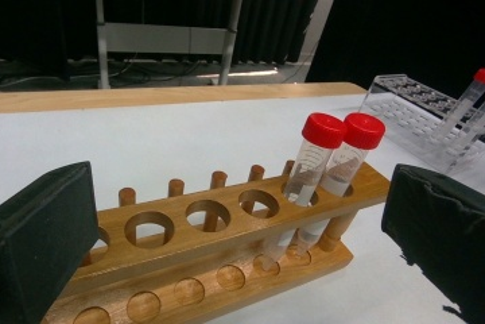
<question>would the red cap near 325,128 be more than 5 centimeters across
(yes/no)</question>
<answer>no</answer>
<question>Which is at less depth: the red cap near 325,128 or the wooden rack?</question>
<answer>red cap</answer>
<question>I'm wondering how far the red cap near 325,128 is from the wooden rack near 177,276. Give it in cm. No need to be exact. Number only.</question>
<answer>13</answer>
